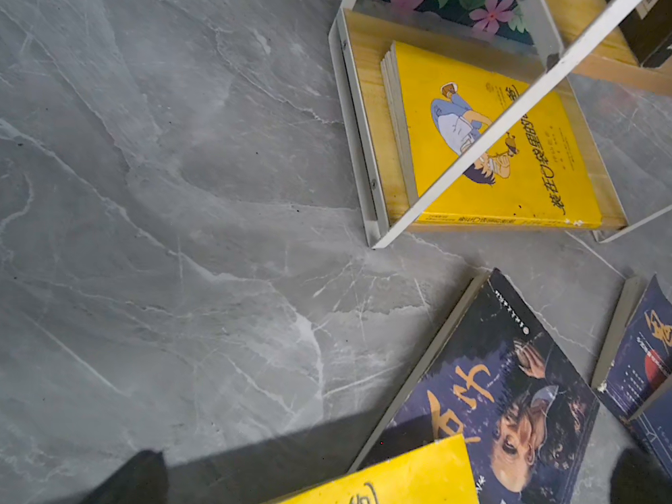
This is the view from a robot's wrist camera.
Query: Counting pixel columns from the left edge, does the black-backed book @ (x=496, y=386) come before the middle column?
Result: No
Query: To centre the black-backed book in the shot, which way should the camera pan, right or left?
Result: Right
